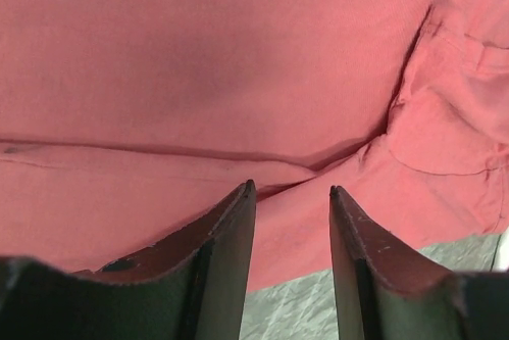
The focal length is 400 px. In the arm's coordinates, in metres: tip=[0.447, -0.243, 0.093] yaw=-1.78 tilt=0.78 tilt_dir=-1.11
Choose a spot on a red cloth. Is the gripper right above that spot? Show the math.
Red cloth: pixel (183, 48)
Where the gripper would land: (207, 131)
Gap right in the image ~ -0.008 m
Gap up in the image ~ 0.043 m
Image right, in the arm's axes = (cos(yaw), sin(yaw)) = (cos(-1.78), sin(-1.78)) = (-0.208, -0.978)
Image up, in the arm's axes = (-sin(yaw), cos(yaw)) = (0.978, -0.208)
Move = gap right * image right + gap up * image up = -0.008 * (-0.208, -0.978) + 0.043 * (0.978, -0.208) = (0.044, -0.001) m
New position = tip + move = (0.447, -0.243) + (0.044, -0.001) = (0.491, -0.244) m
Length of the move = sqrt(0.044**2 + (-0.001)**2) = 0.044 m
Lined up (within 0.02 m)? 0.044 >= 0.02, so no
